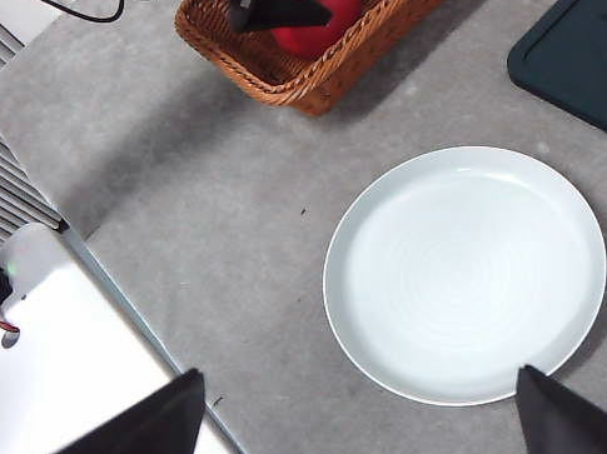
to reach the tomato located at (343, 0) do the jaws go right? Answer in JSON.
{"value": false}
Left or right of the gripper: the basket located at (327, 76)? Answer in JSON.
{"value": "left"}
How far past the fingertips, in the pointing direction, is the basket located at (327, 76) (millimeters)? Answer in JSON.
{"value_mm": 352}
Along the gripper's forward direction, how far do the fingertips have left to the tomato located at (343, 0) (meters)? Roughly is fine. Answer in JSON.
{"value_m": 0.41}
